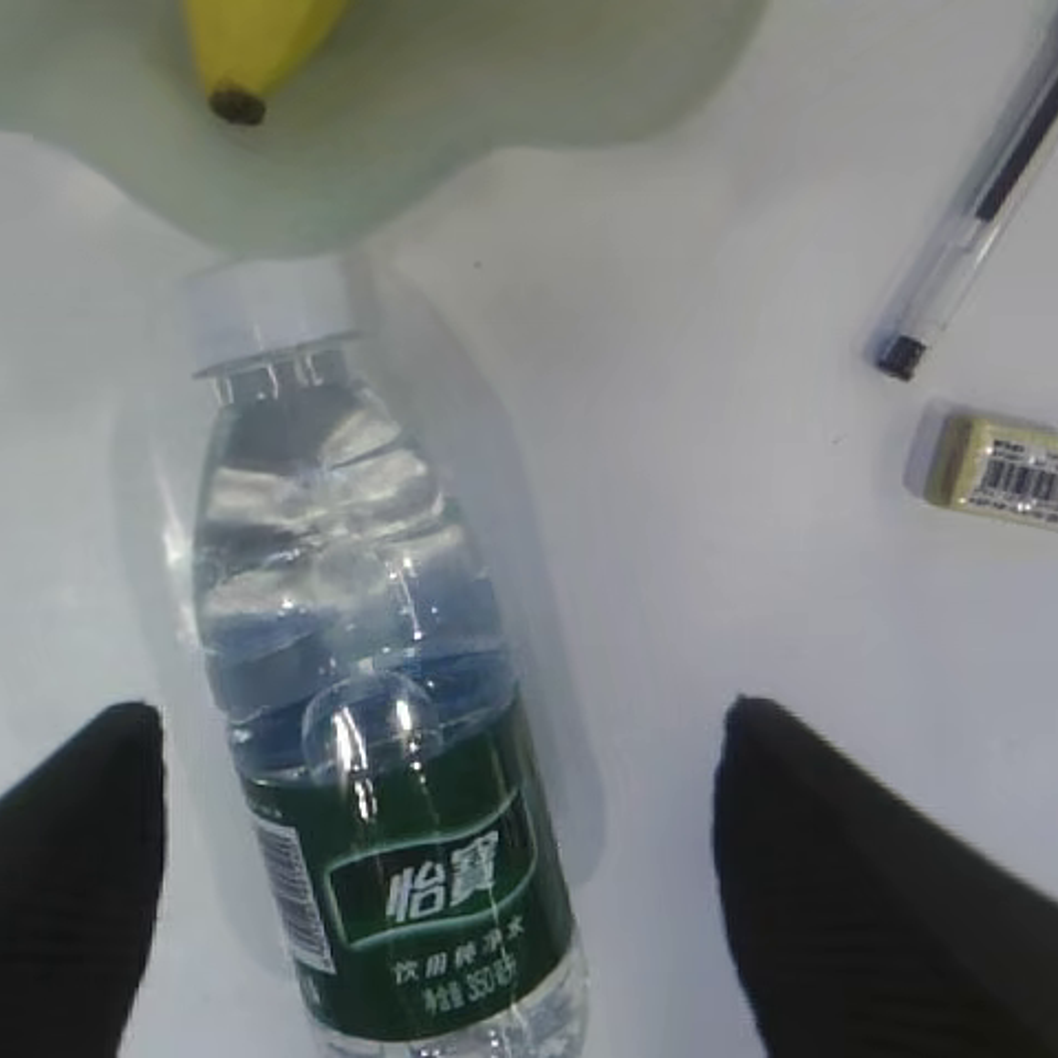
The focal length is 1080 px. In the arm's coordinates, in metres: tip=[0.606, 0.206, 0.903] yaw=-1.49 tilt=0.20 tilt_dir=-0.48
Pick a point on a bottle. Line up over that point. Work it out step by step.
Bottle: at (364, 684)
Going straight down, the gripper lands at: (389, 573)
Error right in the picture ≈ -0.005 m
Error up in the picture ≈ -0.019 m
Picture right, in the arm's axes = (cos(yaw), sin(yaw)) = (cos(-1.49), sin(-1.49)) = (0.081, -0.997)
Picture up, in the arm's axes = (-sin(yaw), cos(yaw)) = (0.997, 0.081)
Move = error right · picture right + error up · picture up = -0.005 · (0.081, -0.997) + (-0.019) · (0.997, 0.081) = (-0.019, 0.003) m
New position = tip + move = (0.606, 0.206) + (-0.019, 0.003) = (0.587, 0.209) m
Length of the move = √((-0.019)² + 0.003²) = 0.019 m
Lined up before the move (within 0.02 m)? 0.019 < 0.02, so yes
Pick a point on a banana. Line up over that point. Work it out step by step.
Banana: at (252, 45)
Going straight down, the gripper lands at: (389, 573)
Error right in the picture ≈ -0.024 m
Error up in the picture ≈ 0.093 m
Picture right, in the arm's axes = (cos(yaw), sin(yaw)) = (cos(-1.49), sin(-1.49)) = (0.081, -0.997)
Picture up, in the arm's axes = (-sin(yaw), cos(yaw)) = (0.997, 0.081)
Move = error right · picture right + error up · picture up = -0.024 · (0.081, -0.997) + 0.093 · (0.997, 0.081) = (0.091, 0.031) m
New position = tip + move = (0.606, 0.206) + (0.091, 0.031) = (0.697, 0.237) m
Length of the move = √(0.091² + 0.031²) = 0.096 m
Lined up before the move (within 0.02 m)? 0.096 ≥ 0.02, so no
